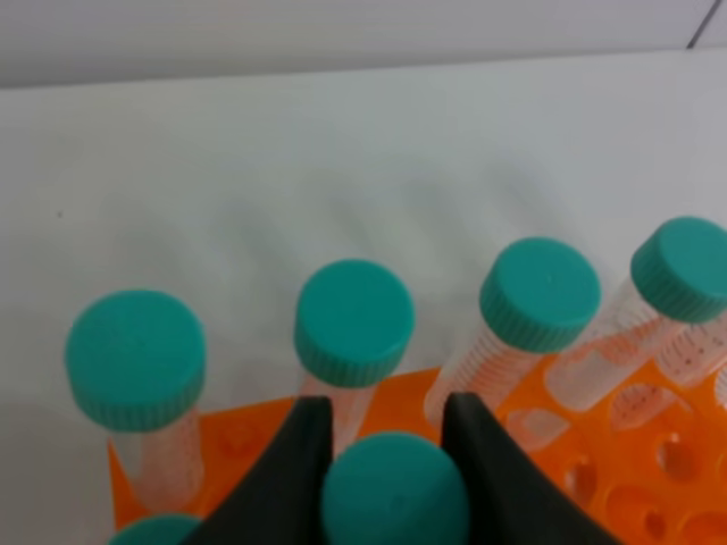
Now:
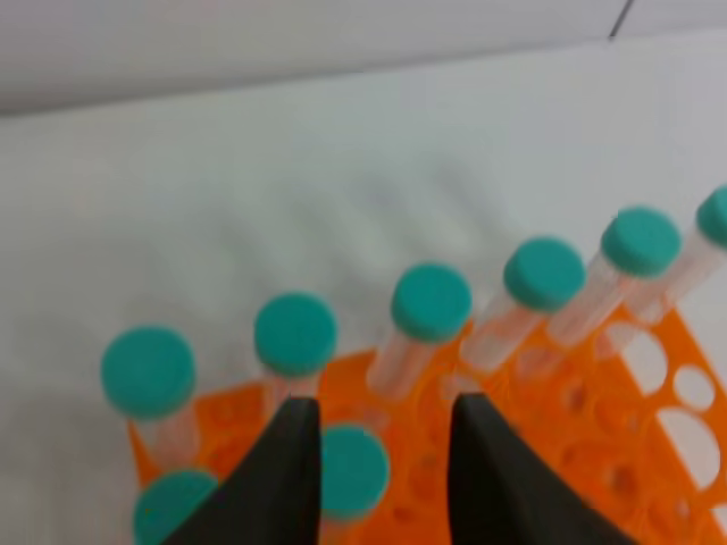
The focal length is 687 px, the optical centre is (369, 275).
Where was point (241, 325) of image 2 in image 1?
[262, 338]
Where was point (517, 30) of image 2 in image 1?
[589, 30]
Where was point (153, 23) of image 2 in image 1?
out of view
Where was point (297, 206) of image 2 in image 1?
[334, 205]
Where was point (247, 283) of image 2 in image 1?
[271, 289]
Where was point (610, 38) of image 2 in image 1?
[688, 48]
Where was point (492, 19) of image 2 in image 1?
[563, 15]
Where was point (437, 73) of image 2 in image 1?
[498, 73]
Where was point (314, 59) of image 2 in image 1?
[360, 46]
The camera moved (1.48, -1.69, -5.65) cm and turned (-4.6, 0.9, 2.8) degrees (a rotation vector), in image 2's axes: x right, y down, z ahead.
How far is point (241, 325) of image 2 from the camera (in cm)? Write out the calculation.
Same point in image 1: (262, 338)
Lens distortion: small
Corrected for the turn = (262, 338) rotated by (4.6, -0.9, -2.8) degrees = (253, 288)
Shift in y = 288 - 325 = -37 px
Pixels from centre = 288 - 275 = 13 px
Depth = (focal length · move down - pixels from centre · move ahead) / shift = (687 · (-1.69) - 13 · (-5.65)) / (-37) = (-1161.03 - (-73.45)) / (-37) = -1087.58 / (-37) = 29.4 cm
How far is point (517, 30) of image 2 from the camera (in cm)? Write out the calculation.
Same point in image 1: (589, 30)
Lens distortion: small
Corrected for the turn = (589, 30) rotated by (4.6, -0.9, -2.8) degrees = (570, -43)
Shift in y = -43 - 30 = -73 px
Pixels from centre = -43 - 275 = -318 px
Depth = (focal length · move down - pixels from centre · move ahead) / shift = (687 · (-1.69) - (-318) · (-5.65)) / (-73) = (-1161.03 - 1796.7) / (-73) = -2957.73 / (-73) = 40.5 cm
